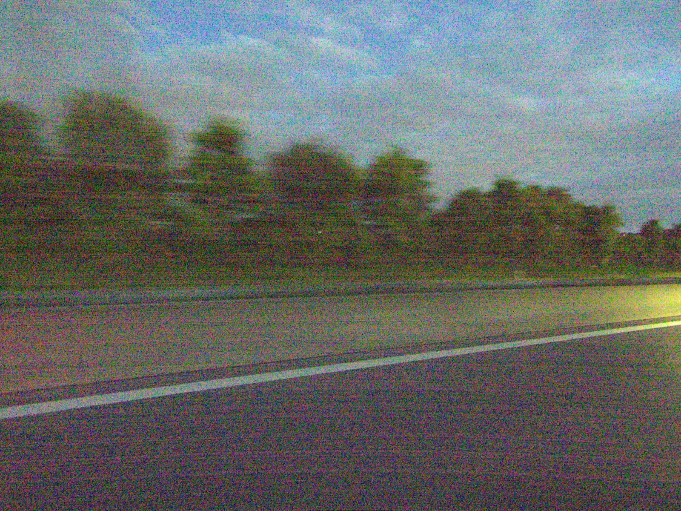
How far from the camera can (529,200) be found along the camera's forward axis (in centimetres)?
4409

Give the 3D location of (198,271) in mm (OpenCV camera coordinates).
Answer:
(-9366, 1032, 28262)

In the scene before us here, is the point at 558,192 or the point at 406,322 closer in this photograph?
the point at 406,322

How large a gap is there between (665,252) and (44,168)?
7107 cm

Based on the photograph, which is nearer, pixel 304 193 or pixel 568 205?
pixel 304 193

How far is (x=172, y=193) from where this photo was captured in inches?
1104

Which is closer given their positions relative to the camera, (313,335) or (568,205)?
(313,335)

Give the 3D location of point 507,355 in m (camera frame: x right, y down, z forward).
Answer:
(2.52, 1.44, 6.17)

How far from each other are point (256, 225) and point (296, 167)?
5.08 meters

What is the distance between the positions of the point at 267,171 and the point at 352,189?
6462mm

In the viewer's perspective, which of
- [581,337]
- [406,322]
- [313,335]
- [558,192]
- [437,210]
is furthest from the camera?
[558,192]

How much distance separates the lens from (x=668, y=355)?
623cm

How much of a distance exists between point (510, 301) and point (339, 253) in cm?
2523

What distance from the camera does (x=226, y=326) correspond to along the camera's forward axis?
5545mm

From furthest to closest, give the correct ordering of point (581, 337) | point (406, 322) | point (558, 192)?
point (558, 192), point (581, 337), point (406, 322)

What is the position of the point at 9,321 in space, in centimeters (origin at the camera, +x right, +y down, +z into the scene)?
(-346, 66, 457)

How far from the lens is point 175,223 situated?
1106 inches

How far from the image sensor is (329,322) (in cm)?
624

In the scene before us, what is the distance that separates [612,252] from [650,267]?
850cm

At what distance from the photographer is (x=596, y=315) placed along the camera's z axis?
916 cm

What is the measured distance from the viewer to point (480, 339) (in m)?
7.28

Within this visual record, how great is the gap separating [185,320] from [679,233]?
74.9 metres

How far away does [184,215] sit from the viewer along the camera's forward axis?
93.1ft
